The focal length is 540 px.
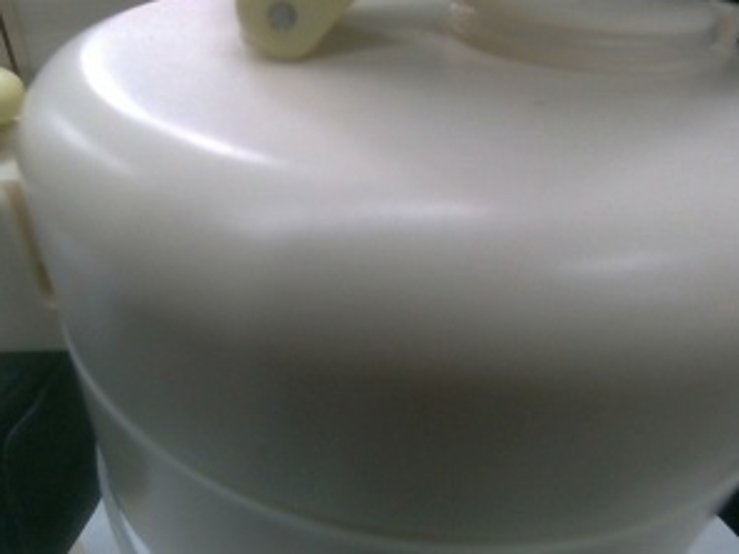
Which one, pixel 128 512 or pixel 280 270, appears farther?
pixel 128 512

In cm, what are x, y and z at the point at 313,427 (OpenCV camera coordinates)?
(-0.5, 1.3, 4.8)

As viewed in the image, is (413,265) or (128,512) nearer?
(413,265)

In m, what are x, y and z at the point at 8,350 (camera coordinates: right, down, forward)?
(-0.047, 0.010, 0.067)

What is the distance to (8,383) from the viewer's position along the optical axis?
60 millimetres

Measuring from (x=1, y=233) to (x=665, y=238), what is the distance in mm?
66

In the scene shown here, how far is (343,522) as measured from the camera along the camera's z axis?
2.13 inches

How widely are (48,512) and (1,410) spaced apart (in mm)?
17

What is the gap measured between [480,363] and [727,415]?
0.027m

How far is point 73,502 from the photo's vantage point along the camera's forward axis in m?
0.070

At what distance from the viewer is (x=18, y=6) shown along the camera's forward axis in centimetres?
105.2

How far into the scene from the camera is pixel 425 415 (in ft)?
0.151

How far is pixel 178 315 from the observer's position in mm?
46

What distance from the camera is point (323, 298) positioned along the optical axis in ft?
0.142

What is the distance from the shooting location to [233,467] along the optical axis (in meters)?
0.053

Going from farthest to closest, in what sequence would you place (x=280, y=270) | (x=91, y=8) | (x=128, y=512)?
(x=91, y=8)
(x=128, y=512)
(x=280, y=270)

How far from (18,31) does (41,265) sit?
52.34 inches

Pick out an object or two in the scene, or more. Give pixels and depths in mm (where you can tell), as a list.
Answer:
- cream pot (445, 285): 43 mm
- flat round cap (595, 18)
